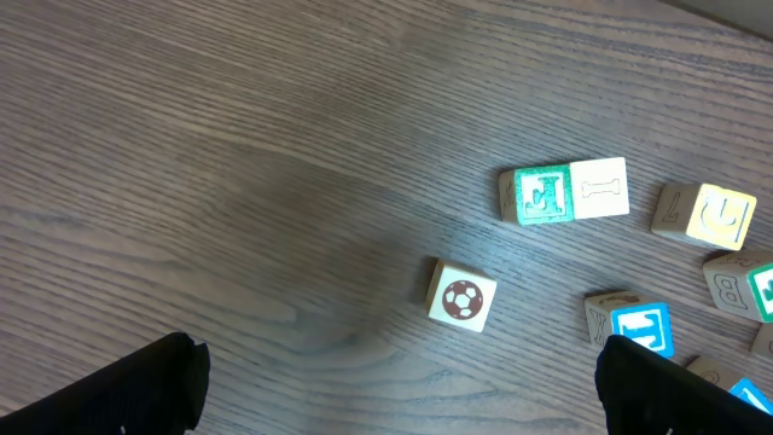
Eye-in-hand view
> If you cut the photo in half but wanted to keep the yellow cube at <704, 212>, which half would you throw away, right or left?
Left.
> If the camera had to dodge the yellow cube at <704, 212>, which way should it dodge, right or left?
Left.
